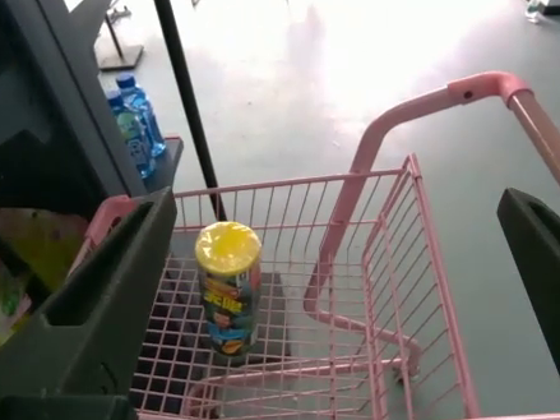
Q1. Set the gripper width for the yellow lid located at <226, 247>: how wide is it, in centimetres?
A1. 6.8 cm

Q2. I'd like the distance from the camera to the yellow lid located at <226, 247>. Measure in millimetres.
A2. 442 mm

